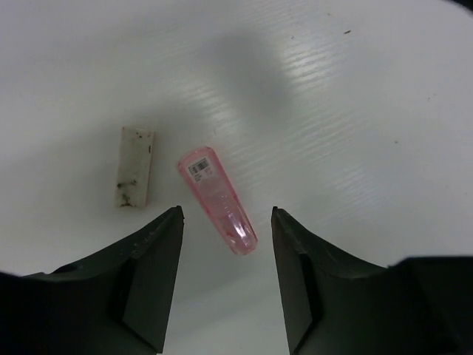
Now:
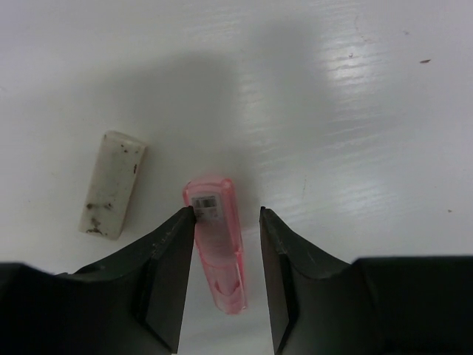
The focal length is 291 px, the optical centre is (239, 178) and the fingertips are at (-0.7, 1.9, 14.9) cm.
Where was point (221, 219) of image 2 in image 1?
[215, 174]
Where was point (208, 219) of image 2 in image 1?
[206, 178]
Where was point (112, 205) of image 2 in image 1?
[137, 181]
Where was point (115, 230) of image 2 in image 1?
[142, 201]
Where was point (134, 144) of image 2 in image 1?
[146, 130]
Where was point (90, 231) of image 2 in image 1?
[123, 205]
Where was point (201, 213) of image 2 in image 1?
[199, 176]
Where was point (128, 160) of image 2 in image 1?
[143, 143]
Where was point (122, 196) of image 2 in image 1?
[143, 172]
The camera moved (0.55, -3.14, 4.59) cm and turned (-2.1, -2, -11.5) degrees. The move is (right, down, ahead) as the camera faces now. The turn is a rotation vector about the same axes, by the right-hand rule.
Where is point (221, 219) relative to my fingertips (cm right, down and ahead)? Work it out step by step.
Match in image 1: (215, 174)
Lens distortion: small
Corrected for the turn = (215, 174) rotated by (2.1, 2, 11.5) degrees = (227, 160)
Shift in y = 160 − 219 = -59 px
Pixels from centre = 160 − 178 = -18 px
Depth = (focal length × move down − pixels from centre × move ahead) / shift = (291 × (-3.14) − (-18) × 4.59) / (-59) = (-913.74 − (-82.62)) / (-59) = -831.12 / (-59) = 14.1 cm
Right of the camera = (x − centre x) × depth / focal length = (221 − 239) × 14.1 / 291 = -0.9 cm
Down from the camera = (y − centre y) × depth / focal length = (219 − 178) × 14.1 / 291 = 2.0 cm
Offset = (right, down, depth) − fingertips = (-0.9, 2.0, 14.1) − (-0.7, 1.9, 14.9) = (-0.2, 0.1, -0.8) cm
If I closed now, would that point be between the fingertips? yes
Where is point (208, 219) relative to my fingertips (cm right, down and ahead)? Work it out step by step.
Match in image 1: (206, 178)
Lens distortion: small
Corrected for the turn = (206, 178) rotated by (2.1, 2, 11.5) degrees = (218, 162)
Shift in y = 162 − 219 = -57 px
Pixels from centre = 162 − 178 = -16 px
Depth = (focal length × move down − pixels from centre × move ahead) / shift = (291 × (-3.14) − (-16) × 4.59) / (-57) = (-913.74 − (-73.44)) / (-57) = -840.3 / (-57) = 14.7 cm
Right of the camera = (x − centre x) × depth / focal length = (208 − 239) × 14.7 / 291 = -1.6 cm
Down from the camera = (y − centre y) × depth / focal length = (219 − 178) × 14.7 / 291 = 2.1 cm
Offset = (right, down, depth) − fingertips = (-1.6, 2.1, 14.7) − (-0.7, 1.9, 14.9) = (-0.9, 0.2, -0.2) cm
If I closed now, would that point be between the fingertips? yes
